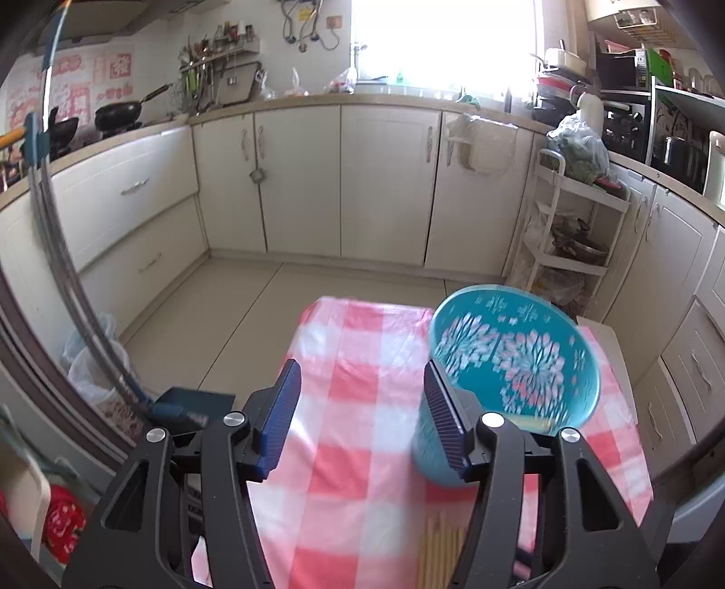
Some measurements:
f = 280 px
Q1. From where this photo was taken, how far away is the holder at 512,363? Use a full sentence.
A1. The holder at 512,363 lies at roughly 22.2 centimeters from the camera.

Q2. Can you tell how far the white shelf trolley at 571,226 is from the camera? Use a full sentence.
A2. From the lens, the white shelf trolley at 571,226 is about 84.4 centimeters away.

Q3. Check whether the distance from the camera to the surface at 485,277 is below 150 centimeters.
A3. Yes.

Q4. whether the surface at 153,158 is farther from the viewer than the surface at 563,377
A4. Yes.

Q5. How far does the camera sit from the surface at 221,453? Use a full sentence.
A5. From where the picture was taken, the surface at 221,453 is about 6.0 centimeters away.

